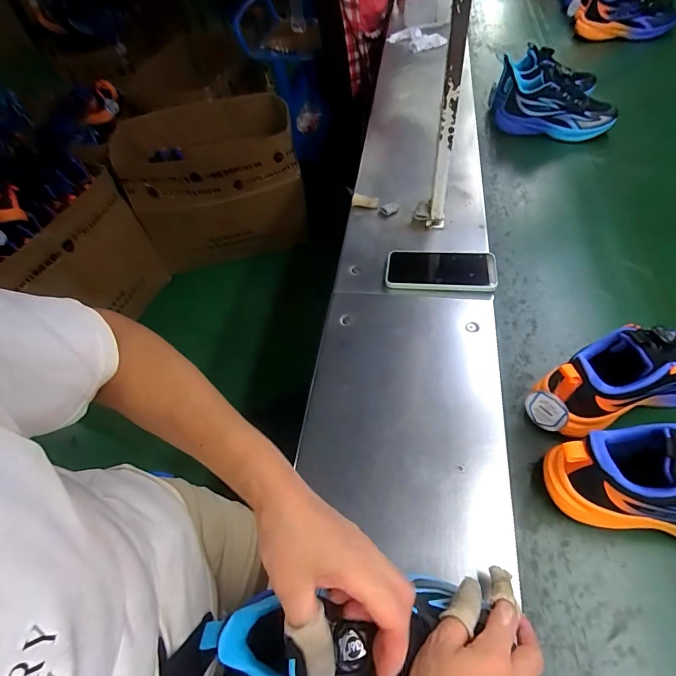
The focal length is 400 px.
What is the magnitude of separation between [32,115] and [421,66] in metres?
1.439

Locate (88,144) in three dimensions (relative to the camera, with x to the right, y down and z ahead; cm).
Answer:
(-86.3, -66.9, 139.6)

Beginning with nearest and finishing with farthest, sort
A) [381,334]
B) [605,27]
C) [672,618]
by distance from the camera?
[672,618] → [381,334] → [605,27]

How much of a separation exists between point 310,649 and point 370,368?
1.076 feet

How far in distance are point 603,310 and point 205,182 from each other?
4.146ft

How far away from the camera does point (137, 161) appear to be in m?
1.349

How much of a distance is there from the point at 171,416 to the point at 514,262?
566 millimetres

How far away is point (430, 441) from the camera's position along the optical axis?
467 millimetres

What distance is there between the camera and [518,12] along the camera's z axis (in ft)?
4.447

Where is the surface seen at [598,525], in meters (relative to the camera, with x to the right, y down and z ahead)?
(0.267, 0.191, 0.413)

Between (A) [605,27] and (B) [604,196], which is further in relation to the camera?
(A) [605,27]

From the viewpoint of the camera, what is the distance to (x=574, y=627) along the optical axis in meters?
0.373

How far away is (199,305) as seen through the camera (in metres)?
1.418

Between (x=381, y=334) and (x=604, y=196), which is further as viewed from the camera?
(x=604, y=196)

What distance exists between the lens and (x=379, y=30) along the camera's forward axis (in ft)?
4.594

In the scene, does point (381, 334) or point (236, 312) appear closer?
point (381, 334)

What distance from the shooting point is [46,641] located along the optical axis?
0.190m

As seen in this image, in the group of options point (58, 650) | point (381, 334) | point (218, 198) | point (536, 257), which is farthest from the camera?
point (218, 198)

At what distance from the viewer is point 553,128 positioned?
833 mm

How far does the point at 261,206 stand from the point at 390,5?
2.566 feet

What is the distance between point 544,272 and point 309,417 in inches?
17.05

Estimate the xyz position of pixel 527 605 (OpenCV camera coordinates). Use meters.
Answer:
(0.179, 0.254, 0.383)

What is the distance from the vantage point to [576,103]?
0.800 metres
